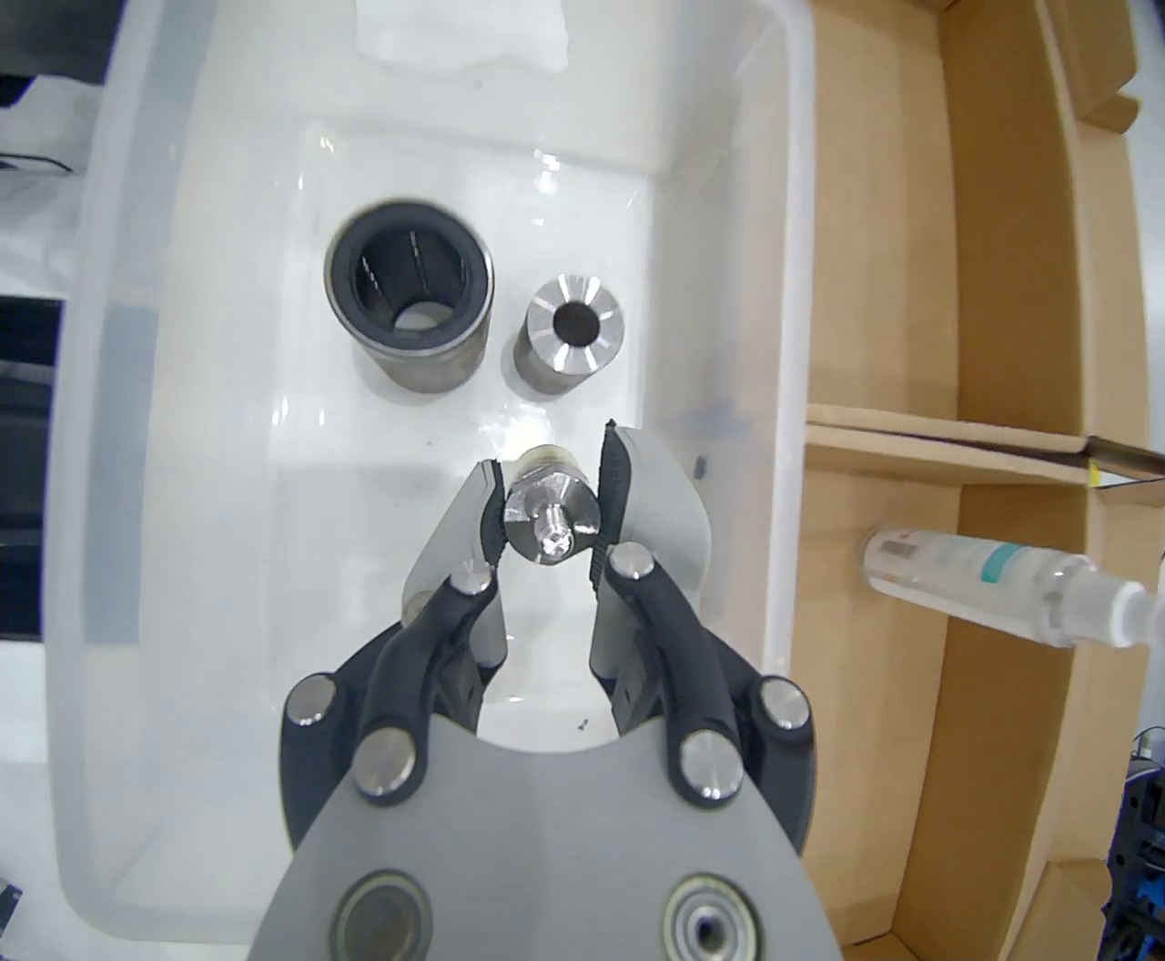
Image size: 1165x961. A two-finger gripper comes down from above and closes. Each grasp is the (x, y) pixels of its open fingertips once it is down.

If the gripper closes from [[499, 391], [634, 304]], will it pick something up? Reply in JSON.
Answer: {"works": false, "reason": "blocked"}

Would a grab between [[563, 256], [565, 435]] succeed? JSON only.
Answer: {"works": true}

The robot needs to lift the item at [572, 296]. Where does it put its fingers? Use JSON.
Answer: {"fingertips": [[552, 431], [569, 260]]}

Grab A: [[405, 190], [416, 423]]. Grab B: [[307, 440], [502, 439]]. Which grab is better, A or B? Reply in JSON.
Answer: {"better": "A", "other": "misses"}

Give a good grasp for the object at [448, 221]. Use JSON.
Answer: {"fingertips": [[311, 274], [524, 334]]}

